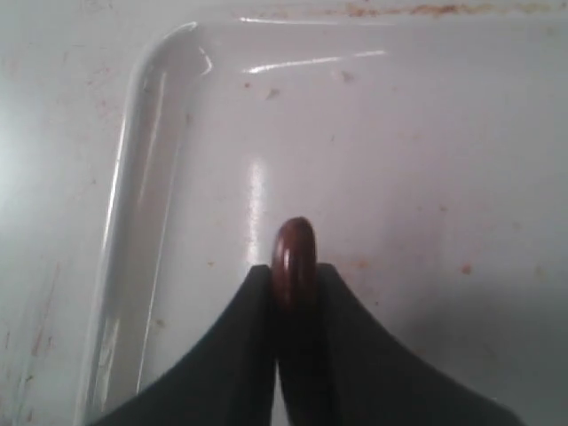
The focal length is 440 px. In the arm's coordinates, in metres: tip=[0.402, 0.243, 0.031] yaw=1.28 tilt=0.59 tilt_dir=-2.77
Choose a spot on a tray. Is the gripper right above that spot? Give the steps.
Tray: pixel (405, 126)
Where the gripper would land: (311, 306)
Gap right in the picture: about 0.030 m
Gap up in the picture: about 0.057 m
Picture right, in the arm's axes = (cos(yaw), sin(yaw)) = (cos(1.28), sin(1.28)) = (0.287, 0.958)
Picture up, in the arm's axes = (-sin(yaw), cos(yaw)) = (-0.958, 0.287)
Move = gap right * picture right + gap up * picture up = 0.030 * (0.287, 0.958) + 0.057 * (-0.958, 0.287) = (-0.046, 0.045) m
Target = tip + move = (0.402, 0.243) + (-0.046, 0.045) = (0.356, 0.288) m
Distance to move = sqrt((-0.046)^2 + 0.045^2) = 0.064 m
Lined up (within 0.02 m)? 0.064 >= 0.02, so no
